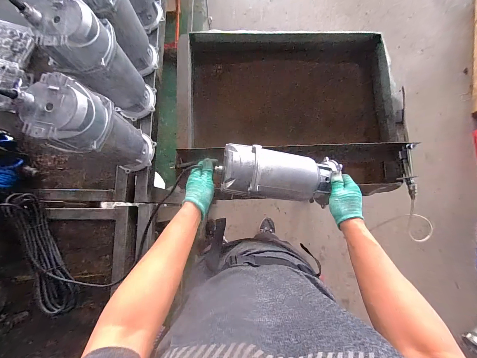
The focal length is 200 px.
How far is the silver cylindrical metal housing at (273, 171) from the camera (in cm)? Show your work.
Endpoints: (223, 158), (341, 171)
True span ~ 31.0 cm
Apparent span = sqrt((341 - 223)**2 + (171 - 158)**2) = 119 px
Depth = focal length * true span / apparent span = 200 * 31.0 / 119 = 52.1 cm
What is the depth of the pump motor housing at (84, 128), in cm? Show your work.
Endpoints: (19, 90), (150, 165)
True span ~ 36.9 cm
Apparent span = sqrt((150 - 19)**2 + (165 - 90)**2) = 151 px
Depth = focal length * true span / apparent span = 200 * 36.9 / 151 = 48.9 cm
